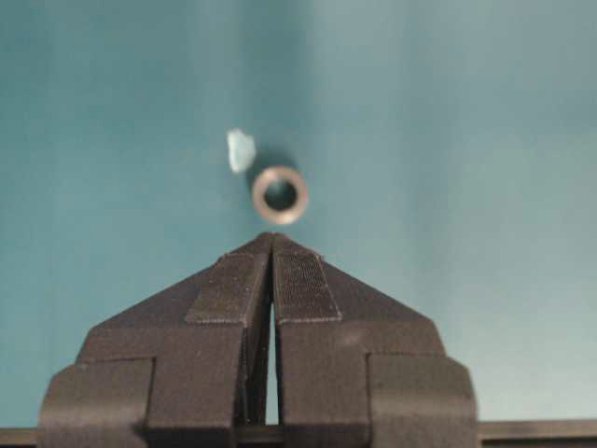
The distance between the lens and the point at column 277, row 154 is 28 cm.
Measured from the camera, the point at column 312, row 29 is 27 cm away.
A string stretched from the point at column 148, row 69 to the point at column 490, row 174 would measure 17 cm.
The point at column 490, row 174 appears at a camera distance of 28 cm.
